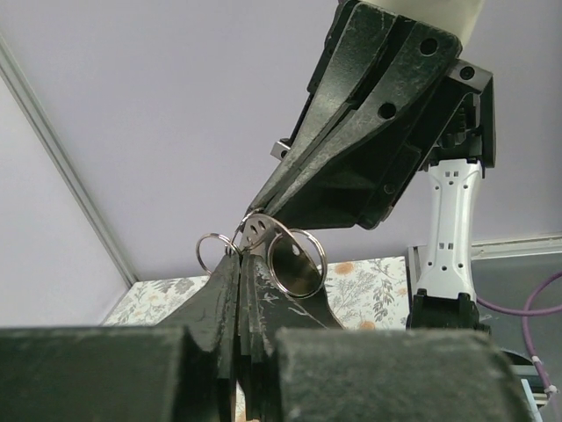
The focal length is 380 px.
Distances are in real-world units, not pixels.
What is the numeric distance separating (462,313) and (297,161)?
1.228 feet

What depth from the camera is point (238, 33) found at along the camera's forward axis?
655 mm

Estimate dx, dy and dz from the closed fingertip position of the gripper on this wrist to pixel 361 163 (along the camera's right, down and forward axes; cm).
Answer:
(5.4, -4.4, 4.3)

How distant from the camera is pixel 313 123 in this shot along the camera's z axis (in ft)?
0.556

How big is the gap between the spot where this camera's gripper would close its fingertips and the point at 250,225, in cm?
1.5

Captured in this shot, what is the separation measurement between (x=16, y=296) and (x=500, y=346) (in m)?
0.868

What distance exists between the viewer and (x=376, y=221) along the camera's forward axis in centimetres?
20.7

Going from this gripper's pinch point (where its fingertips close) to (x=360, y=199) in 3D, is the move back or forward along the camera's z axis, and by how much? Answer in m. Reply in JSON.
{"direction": "forward", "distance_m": 0.053}

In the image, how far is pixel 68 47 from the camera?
72.7 centimetres

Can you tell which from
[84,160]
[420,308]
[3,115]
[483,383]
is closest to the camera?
[483,383]

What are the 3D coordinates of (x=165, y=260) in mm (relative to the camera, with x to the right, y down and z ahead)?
(-307, 131, 977)

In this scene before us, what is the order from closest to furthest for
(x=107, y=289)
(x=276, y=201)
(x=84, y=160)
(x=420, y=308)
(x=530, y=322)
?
(x=276, y=201)
(x=420, y=308)
(x=530, y=322)
(x=84, y=160)
(x=107, y=289)

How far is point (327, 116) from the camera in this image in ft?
0.560

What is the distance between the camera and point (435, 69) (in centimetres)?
16.6

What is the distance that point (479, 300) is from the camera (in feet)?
1.991

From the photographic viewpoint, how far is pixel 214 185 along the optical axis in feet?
2.703

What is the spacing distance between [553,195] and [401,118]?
2.129ft

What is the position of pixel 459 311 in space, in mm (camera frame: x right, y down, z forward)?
(204, 116, 448)

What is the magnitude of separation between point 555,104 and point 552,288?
28.5 cm

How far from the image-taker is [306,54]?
0.653 m

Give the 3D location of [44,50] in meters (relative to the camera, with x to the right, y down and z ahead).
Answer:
(-0.490, -0.332, 0.740)

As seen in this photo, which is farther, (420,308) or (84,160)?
(84,160)

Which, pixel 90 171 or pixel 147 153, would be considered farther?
pixel 90 171

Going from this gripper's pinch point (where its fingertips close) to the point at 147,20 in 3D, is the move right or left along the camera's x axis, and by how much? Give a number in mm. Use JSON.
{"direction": "left", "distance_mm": 230}

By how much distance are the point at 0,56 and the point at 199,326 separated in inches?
37.59

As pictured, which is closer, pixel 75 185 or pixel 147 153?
pixel 147 153

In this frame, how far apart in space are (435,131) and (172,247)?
0.842m
